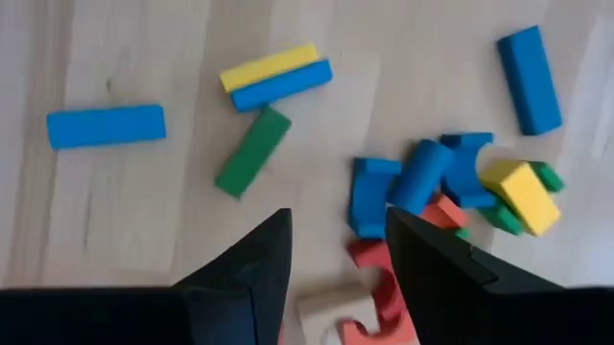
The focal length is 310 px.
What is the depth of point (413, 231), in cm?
8.2
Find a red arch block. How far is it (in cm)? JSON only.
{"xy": [369, 254], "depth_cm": 24.4}
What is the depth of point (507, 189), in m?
0.254
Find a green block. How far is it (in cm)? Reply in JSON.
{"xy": [244, 166], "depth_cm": 23.7}
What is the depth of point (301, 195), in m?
0.261
